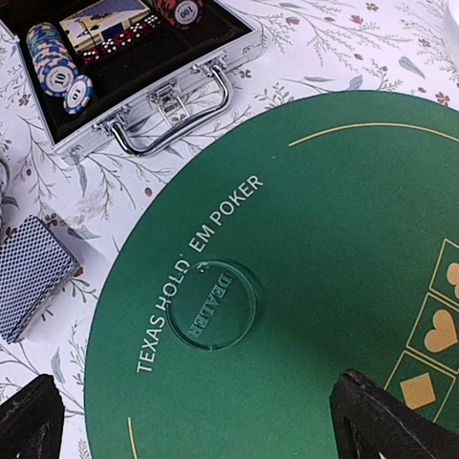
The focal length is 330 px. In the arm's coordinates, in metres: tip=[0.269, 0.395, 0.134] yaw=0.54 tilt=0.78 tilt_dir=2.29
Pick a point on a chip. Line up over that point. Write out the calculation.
Chip: at (79, 93)
Going straight down, the gripper lands at: (228, 360)
Gap right in the image ~ -0.122 m
Gap up in the image ~ 0.229 m
Image right, in the arm's axes = (cos(yaw), sin(yaw)) = (cos(0.54), sin(0.54)) = (0.858, 0.514)
Image up, in the arm's axes = (-sin(yaw), cos(yaw)) = (-0.514, 0.858)
Move = gap right * image right + gap up * image up = -0.122 * (0.858, 0.514) + 0.229 * (-0.514, 0.858) = (-0.222, 0.134) m
New position = tip + move = (0.269, 0.395) + (-0.222, 0.134) = (0.047, 0.529) m
Length of the move = sqrt((-0.222)**2 + 0.134**2) = 0.259 m
Lined up before the move (within 0.02 m)? 0.259 >= 0.02, so no
